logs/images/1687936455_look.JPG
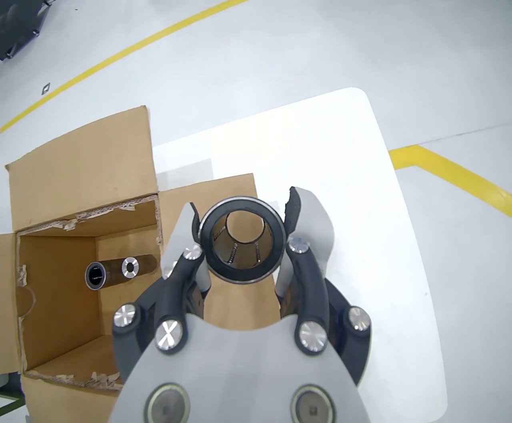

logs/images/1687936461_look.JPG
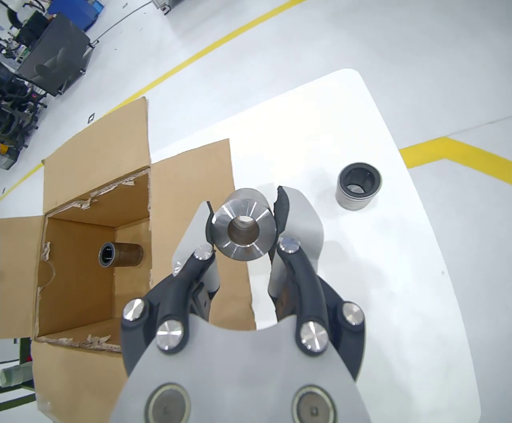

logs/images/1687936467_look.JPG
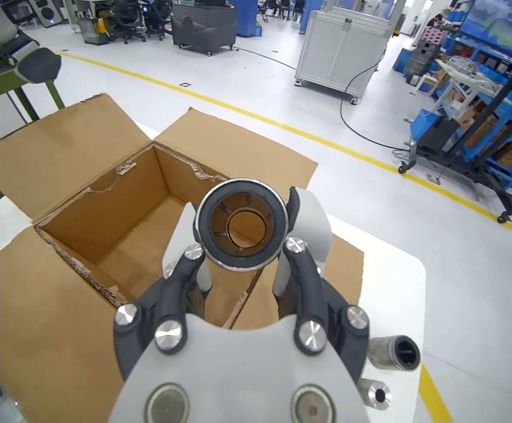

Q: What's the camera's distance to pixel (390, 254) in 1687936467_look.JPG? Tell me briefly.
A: It's about 44.3 centimeters away.
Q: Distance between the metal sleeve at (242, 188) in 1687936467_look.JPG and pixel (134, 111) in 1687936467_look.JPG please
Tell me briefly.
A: approx 227.4 centimeters
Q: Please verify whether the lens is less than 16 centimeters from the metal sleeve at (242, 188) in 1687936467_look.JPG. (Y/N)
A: Y
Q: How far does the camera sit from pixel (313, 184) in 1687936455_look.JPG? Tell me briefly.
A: 34.9 centimeters from the camera.
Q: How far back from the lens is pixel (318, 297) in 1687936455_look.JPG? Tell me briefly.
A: 6.6 centimeters from the camera.
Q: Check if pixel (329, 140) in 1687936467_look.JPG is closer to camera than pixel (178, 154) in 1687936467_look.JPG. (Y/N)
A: N
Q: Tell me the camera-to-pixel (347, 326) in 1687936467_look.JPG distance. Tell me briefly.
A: Close to 6.4 centimeters.
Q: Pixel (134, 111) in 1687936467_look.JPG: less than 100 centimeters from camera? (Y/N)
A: N
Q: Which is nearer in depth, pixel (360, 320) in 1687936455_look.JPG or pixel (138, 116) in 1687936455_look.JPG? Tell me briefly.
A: Pixel (360, 320) in 1687936455_look.JPG is closest.
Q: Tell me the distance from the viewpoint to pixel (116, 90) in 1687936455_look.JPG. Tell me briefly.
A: 148.7 centimeters, roughly.
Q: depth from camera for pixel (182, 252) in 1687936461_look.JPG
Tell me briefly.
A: I'd estimate 8.9 centimeters.
